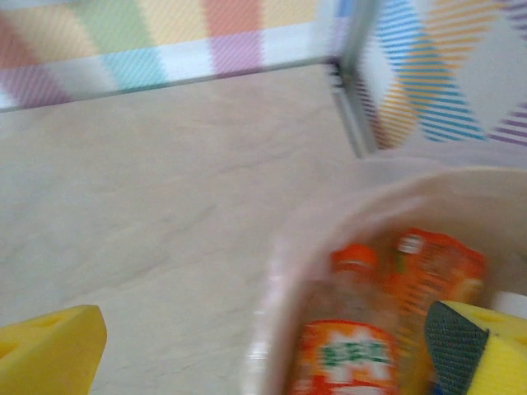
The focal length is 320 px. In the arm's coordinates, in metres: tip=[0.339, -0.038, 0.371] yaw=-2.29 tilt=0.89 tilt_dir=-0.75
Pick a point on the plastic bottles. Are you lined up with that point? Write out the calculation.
Plastic bottles: at (350, 354)
Spot straight below the gripper: (260, 330)
Gap right in the picture ≈ 0.045 m
Gap up in the picture ≈ -0.011 m
Picture right, in the arm's axes = (cos(yaw), sin(yaw)) = (cos(-2.29), sin(-2.29)) = (-0.659, -0.752)
Picture up, in the arm's axes = (-sin(yaw), cos(yaw)) = (0.752, -0.659)
Move = gap right × picture right + gap up × picture up = 0.045 × (-0.659, -0.752) + (-0.011) × (0.752, -0.659) = (-0.038, -0.027) m
New position = tip + move = (0.339, -0.038) + (-0.038, -0.027) = (0.301, -0.065) m
Distance to move = √((-0.038)² + (-0.027)²) = 0.047 m
Lined up (within 0.02 m)? 0.047 ≥ 0.02, so no
